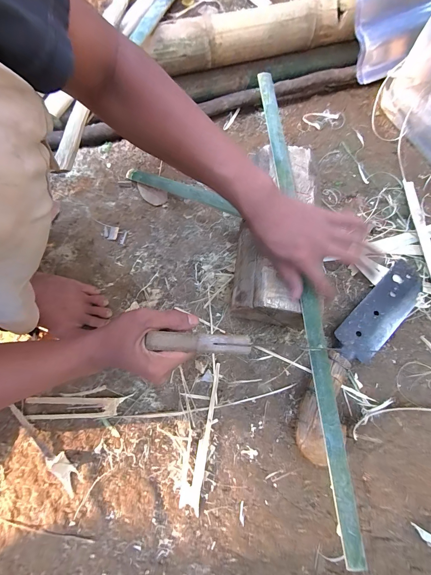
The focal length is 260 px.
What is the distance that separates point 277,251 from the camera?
0.315 m

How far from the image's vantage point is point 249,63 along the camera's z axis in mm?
577

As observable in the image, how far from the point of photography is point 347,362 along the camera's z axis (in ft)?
1.316

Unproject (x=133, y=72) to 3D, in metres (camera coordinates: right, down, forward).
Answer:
(-0.074, -0.196, 0.234)

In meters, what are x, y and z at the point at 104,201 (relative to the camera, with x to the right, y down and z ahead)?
(-0.237, -0.184, 0.552)

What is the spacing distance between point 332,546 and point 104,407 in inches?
14.95

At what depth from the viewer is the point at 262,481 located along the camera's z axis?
38.2 centimetres

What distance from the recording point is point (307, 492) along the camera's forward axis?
14.69 inches

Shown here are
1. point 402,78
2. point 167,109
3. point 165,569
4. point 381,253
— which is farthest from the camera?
point 402,78

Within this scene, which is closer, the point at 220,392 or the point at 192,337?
the point at 192,337

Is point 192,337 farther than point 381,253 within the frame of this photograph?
No

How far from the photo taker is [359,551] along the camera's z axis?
11.13 inches

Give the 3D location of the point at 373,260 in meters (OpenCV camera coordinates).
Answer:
(0.298, -0.051, 0.481)

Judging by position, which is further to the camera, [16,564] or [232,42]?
[232,42]

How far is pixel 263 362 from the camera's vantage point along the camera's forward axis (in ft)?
1.414

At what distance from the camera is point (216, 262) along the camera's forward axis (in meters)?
0.495

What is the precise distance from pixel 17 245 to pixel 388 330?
0.512 m

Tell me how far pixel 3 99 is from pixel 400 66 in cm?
74.3

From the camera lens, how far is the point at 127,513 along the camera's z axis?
0.380 meters

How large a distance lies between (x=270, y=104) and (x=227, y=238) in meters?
0.244

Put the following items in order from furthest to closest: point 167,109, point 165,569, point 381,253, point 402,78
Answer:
point 402,78
point 381,253
point 165,569
point 167,109

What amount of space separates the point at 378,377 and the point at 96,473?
18.49 inches

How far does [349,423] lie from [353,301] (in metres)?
0.205
